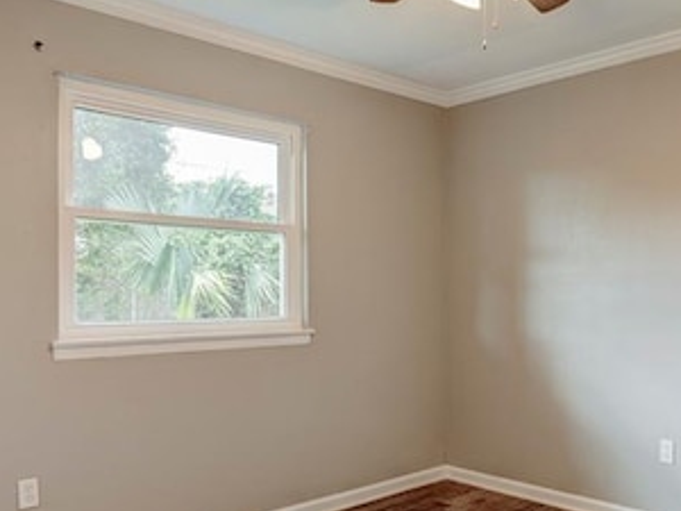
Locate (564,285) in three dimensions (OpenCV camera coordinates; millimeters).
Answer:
(1304, 169, 3780)

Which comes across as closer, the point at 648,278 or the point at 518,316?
the point at 648,278

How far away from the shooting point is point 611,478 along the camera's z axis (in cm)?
347

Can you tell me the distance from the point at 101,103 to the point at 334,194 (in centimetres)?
129

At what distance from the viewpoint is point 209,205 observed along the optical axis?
362 centimetres

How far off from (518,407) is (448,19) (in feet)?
7.41

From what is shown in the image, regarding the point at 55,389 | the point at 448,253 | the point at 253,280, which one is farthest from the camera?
the point at 448,253

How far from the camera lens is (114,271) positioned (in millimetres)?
3321

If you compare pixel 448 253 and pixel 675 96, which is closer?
pixel 675 96

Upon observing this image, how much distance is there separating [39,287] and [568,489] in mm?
2863

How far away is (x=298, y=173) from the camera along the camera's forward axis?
3912 mm

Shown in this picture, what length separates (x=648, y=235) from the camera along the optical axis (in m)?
3.38

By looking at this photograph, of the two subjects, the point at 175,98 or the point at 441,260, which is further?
the point at 441,260

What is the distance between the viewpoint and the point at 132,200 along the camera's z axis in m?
3.39

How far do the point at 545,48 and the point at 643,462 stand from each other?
89.9 inches

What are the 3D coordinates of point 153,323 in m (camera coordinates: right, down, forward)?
(-0.84, 0.33, 3.39)

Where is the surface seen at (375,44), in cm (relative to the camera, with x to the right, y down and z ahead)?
(21, -111, 370)

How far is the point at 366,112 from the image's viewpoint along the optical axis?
4212 millimetres

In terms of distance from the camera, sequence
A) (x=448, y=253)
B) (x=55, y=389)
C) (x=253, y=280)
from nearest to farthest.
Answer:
(x=55, y=389), (x=253, y=280), (x=448, y=253)

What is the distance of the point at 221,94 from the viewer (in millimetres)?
3634

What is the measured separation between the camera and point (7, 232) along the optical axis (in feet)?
10.0

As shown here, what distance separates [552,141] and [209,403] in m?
2.38

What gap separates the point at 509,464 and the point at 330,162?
83.9 inches
